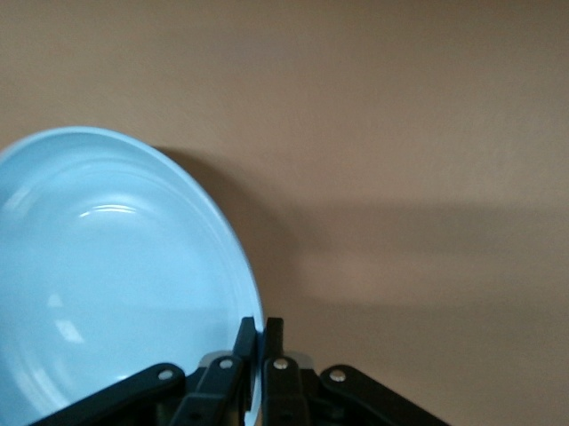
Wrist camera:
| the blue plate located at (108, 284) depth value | 7 inches |
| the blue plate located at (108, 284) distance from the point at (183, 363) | 2 inches |
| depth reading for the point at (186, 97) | 8 inches |
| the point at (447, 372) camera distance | 8 inches |
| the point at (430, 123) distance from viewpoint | 8 inches |
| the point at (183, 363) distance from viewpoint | 7 inches |
